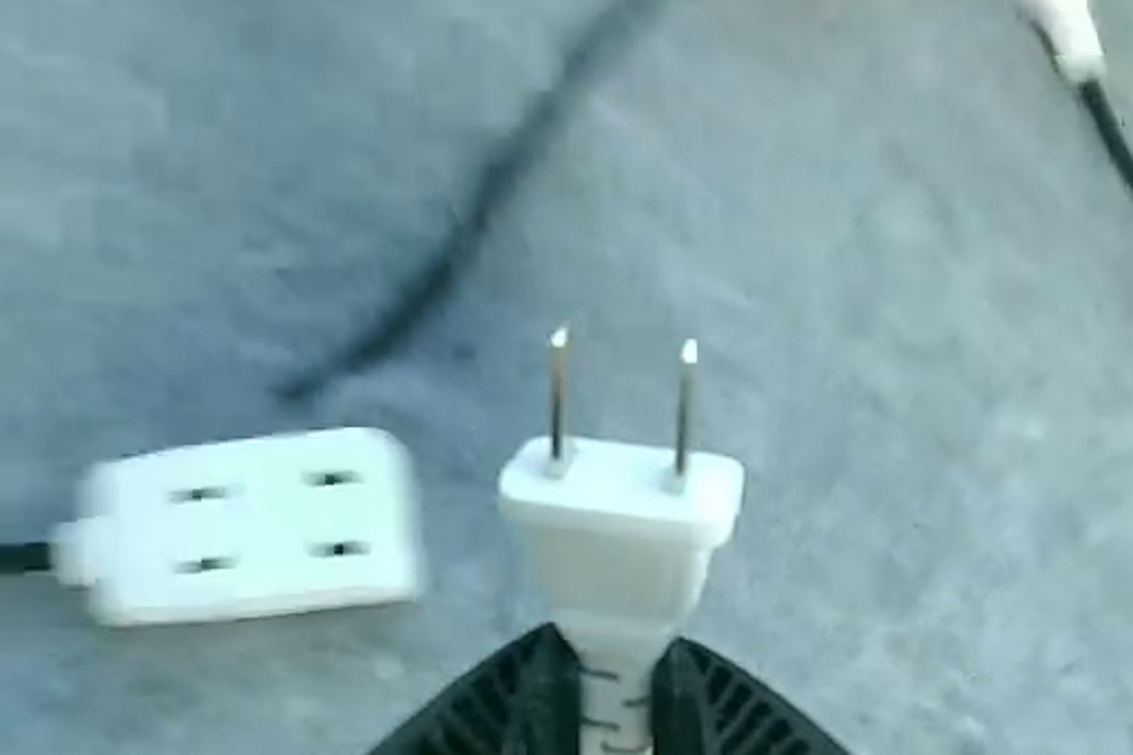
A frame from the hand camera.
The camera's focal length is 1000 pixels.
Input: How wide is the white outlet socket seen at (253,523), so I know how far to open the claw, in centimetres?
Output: 3.2
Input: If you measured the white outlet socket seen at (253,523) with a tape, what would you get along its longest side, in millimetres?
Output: 69
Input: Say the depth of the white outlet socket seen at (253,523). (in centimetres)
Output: 18.3
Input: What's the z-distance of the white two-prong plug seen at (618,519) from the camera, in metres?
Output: 0.115
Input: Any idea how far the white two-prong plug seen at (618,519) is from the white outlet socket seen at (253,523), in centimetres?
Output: 9.7
